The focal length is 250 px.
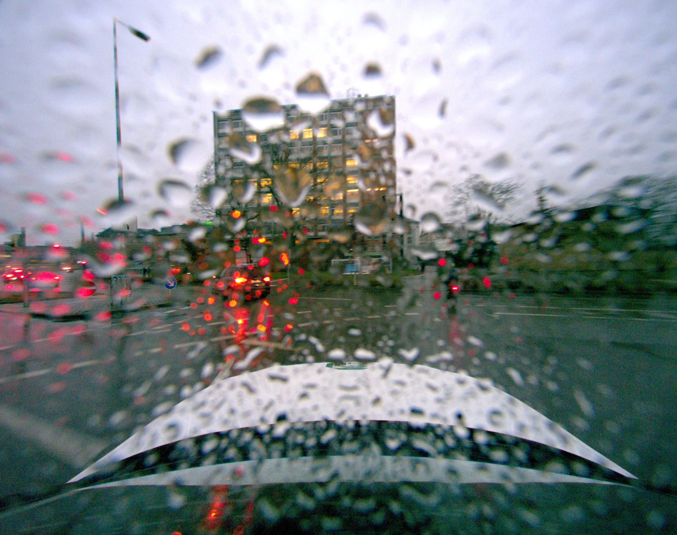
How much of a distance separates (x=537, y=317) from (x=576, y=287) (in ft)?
35.5

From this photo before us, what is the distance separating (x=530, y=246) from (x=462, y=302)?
33.1 ft

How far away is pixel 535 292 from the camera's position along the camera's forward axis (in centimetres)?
1496

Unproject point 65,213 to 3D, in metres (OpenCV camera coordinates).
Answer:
(-10.53, -1.96, 9.60)

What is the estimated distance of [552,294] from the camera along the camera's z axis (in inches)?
587

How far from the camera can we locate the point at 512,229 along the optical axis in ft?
116

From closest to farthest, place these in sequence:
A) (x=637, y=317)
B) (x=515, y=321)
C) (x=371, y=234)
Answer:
1. (x=515, y=321)
2. (x=637, y=317)
3. (x=371, y=234)

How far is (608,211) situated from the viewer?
21.9 meters

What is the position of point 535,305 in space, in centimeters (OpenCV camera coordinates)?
(740, 151, 973)

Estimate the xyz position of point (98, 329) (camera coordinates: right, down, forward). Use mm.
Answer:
(-8875, 2251, 9171)

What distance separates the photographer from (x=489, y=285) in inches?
672

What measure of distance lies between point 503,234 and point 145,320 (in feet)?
140

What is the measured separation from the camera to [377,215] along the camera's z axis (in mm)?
56639

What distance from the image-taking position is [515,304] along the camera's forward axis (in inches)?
399

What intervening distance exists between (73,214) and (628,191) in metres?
32.5

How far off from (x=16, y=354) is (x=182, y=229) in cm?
656

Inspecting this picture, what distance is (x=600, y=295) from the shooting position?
14503 millimetres

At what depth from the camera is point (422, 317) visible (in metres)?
7.67

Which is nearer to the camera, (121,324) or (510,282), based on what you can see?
(121,324)

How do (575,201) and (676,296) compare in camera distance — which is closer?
(676,296)

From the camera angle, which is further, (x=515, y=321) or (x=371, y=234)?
(x=371, y=234)

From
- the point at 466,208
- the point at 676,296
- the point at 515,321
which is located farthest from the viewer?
the point at 466,208

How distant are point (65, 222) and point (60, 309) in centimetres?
298
